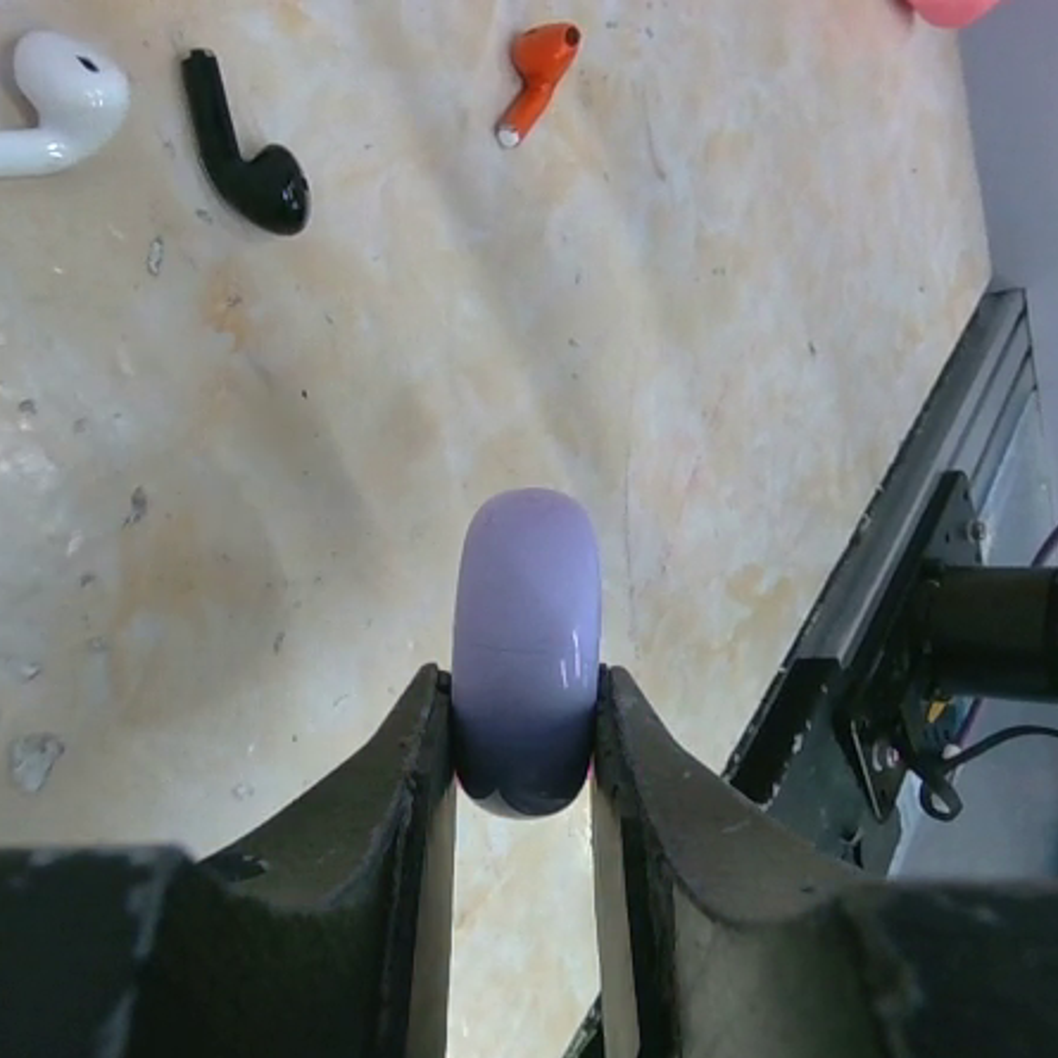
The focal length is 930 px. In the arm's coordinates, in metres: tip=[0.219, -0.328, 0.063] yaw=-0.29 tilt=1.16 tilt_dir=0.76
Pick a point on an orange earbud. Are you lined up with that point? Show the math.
Orange earbud: at (538, 72)
Where the gripper would land, going straight down: (324, 677)
Error right in the picture ≈ 0.052 m
Error up in the picture ≈ 0.143 m
Picture right, in the arm's axes = (cos(yaw), sin(yaw)) = (cos(-0.29), sin(-0.29)) = (0.958, -0.286)
Picture up, in the arm's axes = (-sin(yaw), cos(yaw)) = (0.286, 0.958)
Move = error right · picture right + error up · picture up = 0.052 · (0.958, -0.286) + 0.143 · (0.286, 0.958) = (0.091, 0.122) m
Goal = tip + move = (0.219, -0.328) + (0.091, 0.122) = (0.310, -0.206) m
Length of the move = √(0.091² + 0.122²) = 0.152 m
Lined up (within 0.02 m)? 0.152 ≥ 0.02, so no
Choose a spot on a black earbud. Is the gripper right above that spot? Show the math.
Black earbud: at (257, 186)
Where the gripper would land, going straight down: (324, 677)
Error right in the picture ≈ -0.025 m
Error up in the picture ≈ 0.087 m
Picture right, in the arm's axes = (cos(yaw), sin(yaw)) = (cos(-0.29), sin(-0.29)) = (0.958, -0.286)
Picture up, in the arm's axes = (-sin(yaw), cos(yaw)) = (0.286, 0.958)
Move = error right · picture right + error up · picture up = -0.025 · (0.958, -0.286) + 0.087 · (0.286, 0.958) = (0.001, 0.090) m
Goal = tip + move = (0.219, -0.328) + (0.001, 0.090) = (0.220, -0.238) m
Length of the move = √(0.001² + 0.090²) = 0.090 m
Lined up (within 0.02 m)? 0.090 ≥ 0.02, so no
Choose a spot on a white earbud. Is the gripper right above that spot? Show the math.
White earbud: at (79, 101)
Where the gripper would land, going straight down: (324, 677)
Error right in the picture ≈ -0.058 m
Error up in the picture ≈ 0.088 m
Picture right, in the arm's axes = (cos(yaw), sin(yaw)) = (cos(-0.29), sin(-0.29)) = (0.958, -0.286)
Picture up, in the arm's axes = (-sin(yaw), cos(yaw)) = (0.286, 0.958)
Move = error right · picture right + error up · picture up = -0.058 · (0.958, -0.286) + 0.088 · (0.286, 0.958) = (-0.030, 0.101) m
Goal = tip + move = (0.219, -0.328) + (-0.030, 0.101) = (0.189, -0.227) m
Length of the move = √((-0.030)² + 0.101²) = 0.105 m
Lined up (within 0.02 m)? 0.105 ≥ 0.02, so no
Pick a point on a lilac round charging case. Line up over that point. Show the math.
Lilac round charging case: at (531, 647)
Where the gripper would land, going straight down: (324, 677)
Error right in the picture ≈ -0.022 m, after correcting for the viewing angle (in raw pixels, the point is right of the landing spot)
Error up in the picture ≈ 0.008 m
Picture right, in the arm's axes = (cos(yaw), sin(yaw)) = (cos(-0.29), sin(-0.29)) = (0.958, -0.286)
Picture up, in the arm's axes = (-sin(yaw), cos(yaw)) = (0.286, 0.958)
Move = error right · picture right + error up · picture up = -0.022 · (0.958, -0.286) + 0.008 · (0.286, 0.958) = (-0.019, 0.014) m
Goal = tip + move = (0.219, -0.328) + (-0.019, 0.014) = (0.200, -0.314) m
Length of the move = √((-0.019)² + 0.014²) = 0.024 m
Lined up before the move (within 0.02 m)? 0.024 ≥ 0.02, so no
